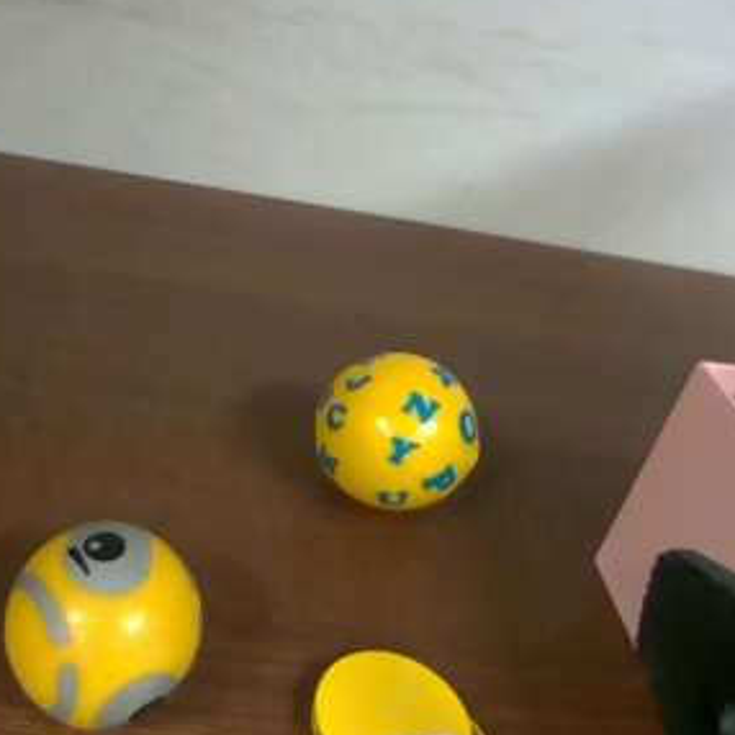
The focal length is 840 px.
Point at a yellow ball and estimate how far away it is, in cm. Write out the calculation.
Position in the image: (397, 427)
Edges: (317, 431), (476, 431)
Span in pixels = 476 - 317 = 159 px
True span ~ 6.3 cm
Depth = focal length * true span / span in pixels = 840 * 6.3 / 159 = 33.3 cm
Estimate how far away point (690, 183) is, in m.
0.599
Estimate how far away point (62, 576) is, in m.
0.233
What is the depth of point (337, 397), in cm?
33.8
